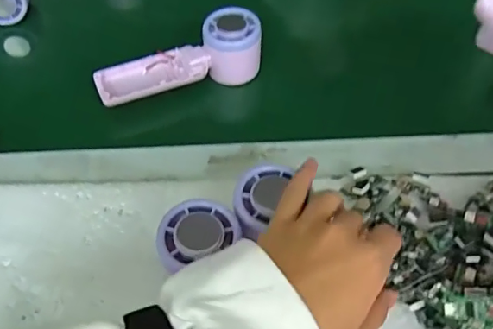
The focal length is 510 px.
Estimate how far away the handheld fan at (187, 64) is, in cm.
49.9
